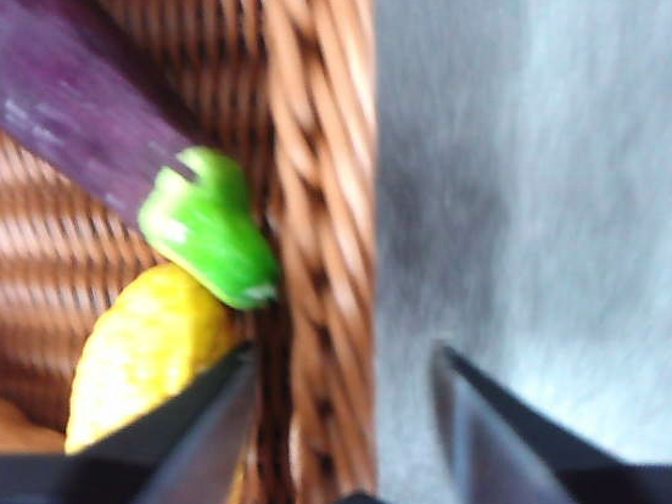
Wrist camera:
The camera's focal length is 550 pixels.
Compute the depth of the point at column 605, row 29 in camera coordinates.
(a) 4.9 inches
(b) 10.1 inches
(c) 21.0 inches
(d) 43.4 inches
a
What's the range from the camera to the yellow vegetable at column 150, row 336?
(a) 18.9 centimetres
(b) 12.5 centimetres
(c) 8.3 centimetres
b
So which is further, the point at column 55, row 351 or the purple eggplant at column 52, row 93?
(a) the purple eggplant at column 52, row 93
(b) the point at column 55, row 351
b
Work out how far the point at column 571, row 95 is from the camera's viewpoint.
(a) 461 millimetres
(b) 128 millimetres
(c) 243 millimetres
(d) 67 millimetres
b
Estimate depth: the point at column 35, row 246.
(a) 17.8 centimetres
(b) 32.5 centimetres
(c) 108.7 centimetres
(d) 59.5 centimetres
a
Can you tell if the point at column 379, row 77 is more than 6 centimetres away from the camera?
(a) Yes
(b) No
a
